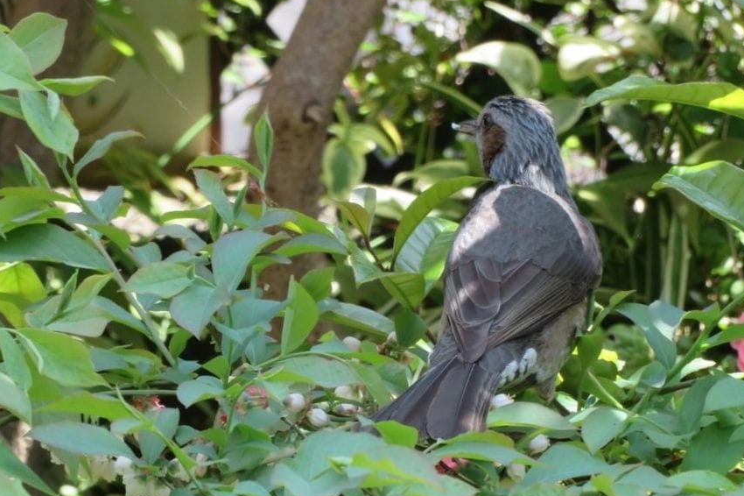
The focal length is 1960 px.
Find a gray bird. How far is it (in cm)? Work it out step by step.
Pixel: (505, 279)
Endpoints: (467, 430), (550, 115)
Span in the image = sqrt((550 - 467)^2 + (430 - 115)^2) = 326 px
True span: about 19.4 cm
Distance = focal length * true span / span in the image = 1960 * 19.4 / 326 = 116.6 cm
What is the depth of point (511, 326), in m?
1.13
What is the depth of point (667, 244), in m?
1.52
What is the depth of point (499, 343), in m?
1.12
